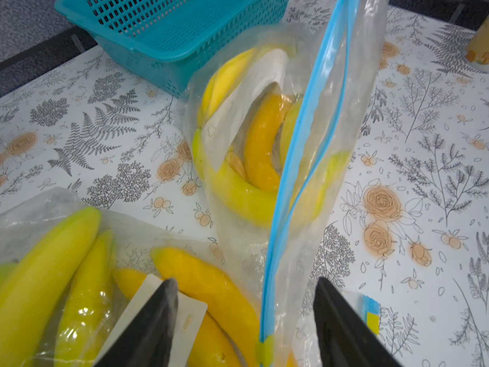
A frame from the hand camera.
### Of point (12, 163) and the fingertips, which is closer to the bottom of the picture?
The fingertips are closer to the bottom edge than point (12, 163).

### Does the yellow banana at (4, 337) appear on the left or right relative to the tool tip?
Left, no doubt.

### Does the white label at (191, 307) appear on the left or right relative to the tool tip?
Left, no doubt.

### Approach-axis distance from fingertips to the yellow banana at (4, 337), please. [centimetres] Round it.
2 centimetres from the fingertips.

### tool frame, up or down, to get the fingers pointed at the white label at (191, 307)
Shift down.

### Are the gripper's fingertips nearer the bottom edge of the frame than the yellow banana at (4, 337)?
No.

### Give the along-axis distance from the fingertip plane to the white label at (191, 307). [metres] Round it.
0.05 metres.

